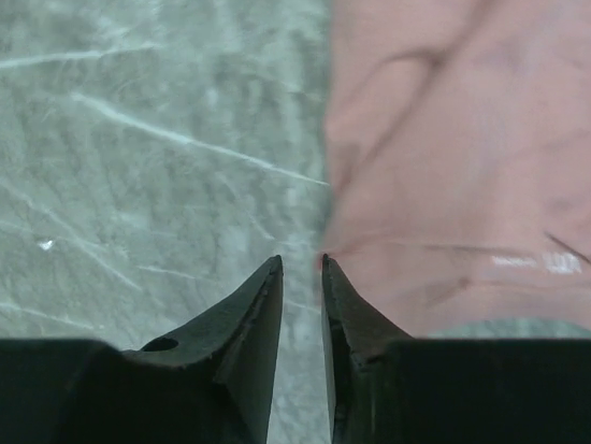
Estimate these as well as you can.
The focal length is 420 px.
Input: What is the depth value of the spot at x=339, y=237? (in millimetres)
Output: 232
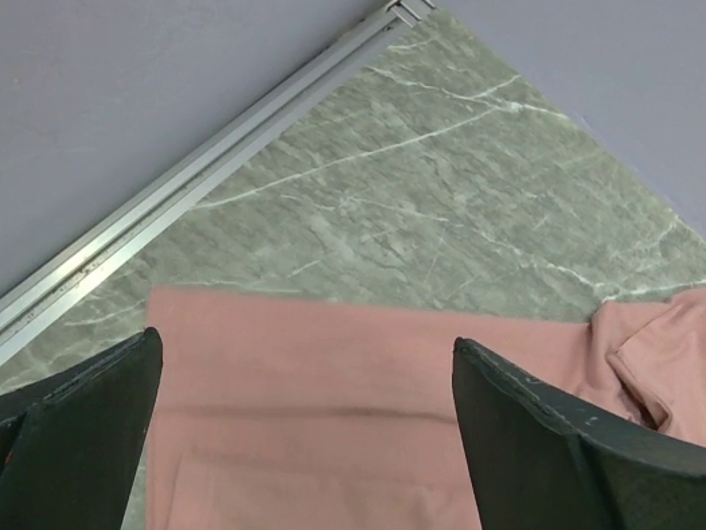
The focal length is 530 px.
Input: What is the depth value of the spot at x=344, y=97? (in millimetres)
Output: 493
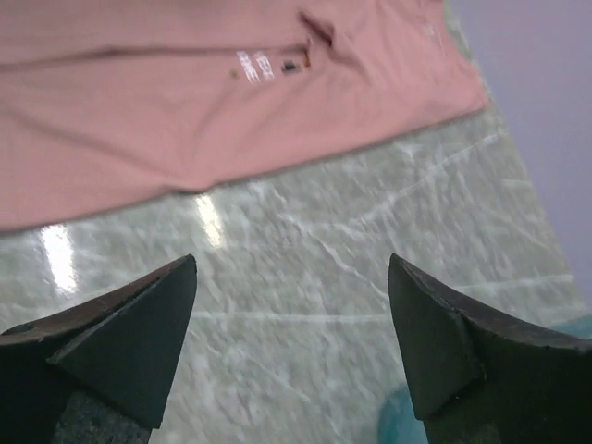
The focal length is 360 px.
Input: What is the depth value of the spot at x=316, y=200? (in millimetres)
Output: 436
